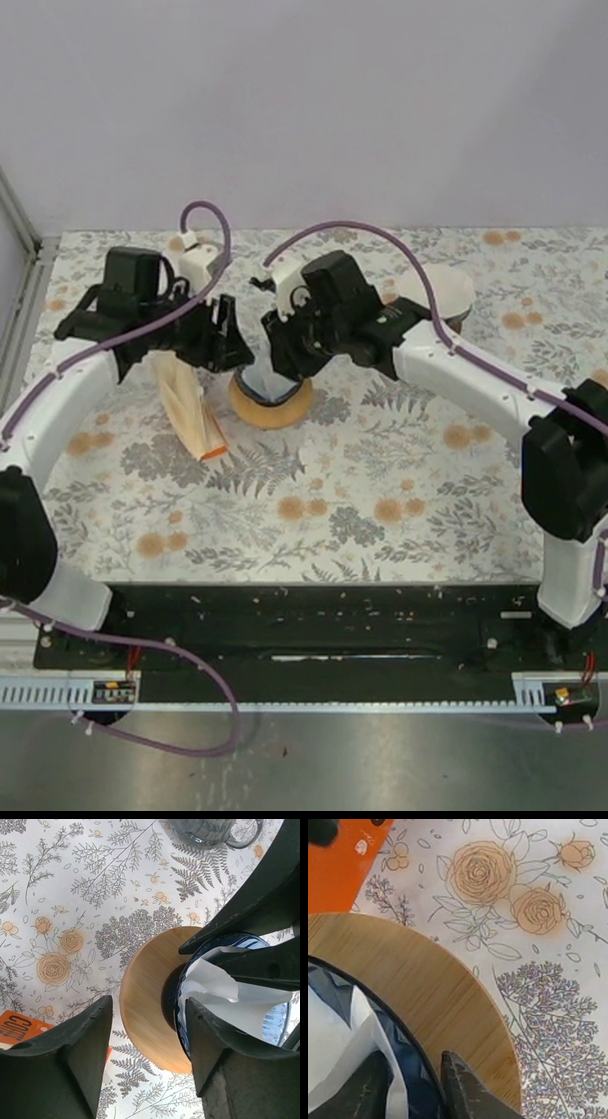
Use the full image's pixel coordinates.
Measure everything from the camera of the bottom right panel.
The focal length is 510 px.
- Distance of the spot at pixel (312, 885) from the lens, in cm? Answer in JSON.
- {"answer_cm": 26.5}
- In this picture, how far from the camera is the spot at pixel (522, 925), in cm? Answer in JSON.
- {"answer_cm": 30.3}
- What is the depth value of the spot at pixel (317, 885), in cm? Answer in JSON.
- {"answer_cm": 26.9}
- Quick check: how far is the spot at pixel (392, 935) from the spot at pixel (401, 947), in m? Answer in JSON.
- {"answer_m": 0.005}
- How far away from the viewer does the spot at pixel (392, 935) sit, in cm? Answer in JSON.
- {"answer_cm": 15.8}
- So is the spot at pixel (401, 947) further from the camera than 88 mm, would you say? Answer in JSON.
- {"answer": true}
